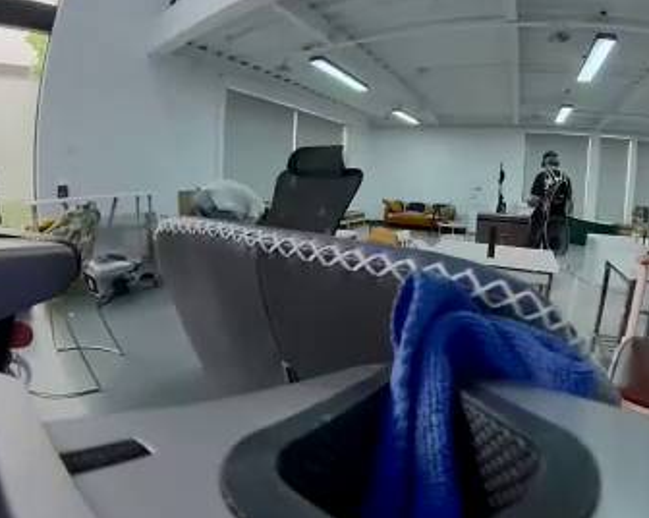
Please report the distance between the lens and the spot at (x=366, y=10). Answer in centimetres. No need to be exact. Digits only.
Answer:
232
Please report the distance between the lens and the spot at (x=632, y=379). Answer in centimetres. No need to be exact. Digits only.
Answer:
43
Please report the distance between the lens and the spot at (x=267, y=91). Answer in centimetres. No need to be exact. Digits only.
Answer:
461
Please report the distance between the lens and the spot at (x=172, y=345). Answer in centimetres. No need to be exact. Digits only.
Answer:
166
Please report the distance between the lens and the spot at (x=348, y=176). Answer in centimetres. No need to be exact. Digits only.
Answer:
145
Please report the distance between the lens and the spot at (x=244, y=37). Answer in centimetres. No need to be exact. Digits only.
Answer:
318
